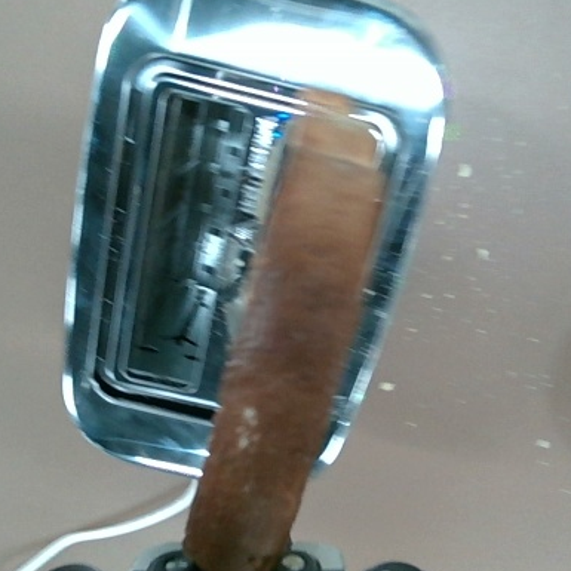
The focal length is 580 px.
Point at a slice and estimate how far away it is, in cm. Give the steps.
Location: (301, 370)
Edge pixels: (236, 330), (346, 359)
Apparent size = √((346 - 236)² + (359 - 330)²) = 114 px
True size ≈ 1.8 cm
Depth = focal length · true size / apparent size = 580 · 1.8 / 114 = 9.2 cm
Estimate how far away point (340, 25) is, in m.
0.23
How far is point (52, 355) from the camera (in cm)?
48.5
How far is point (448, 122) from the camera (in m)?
0.41
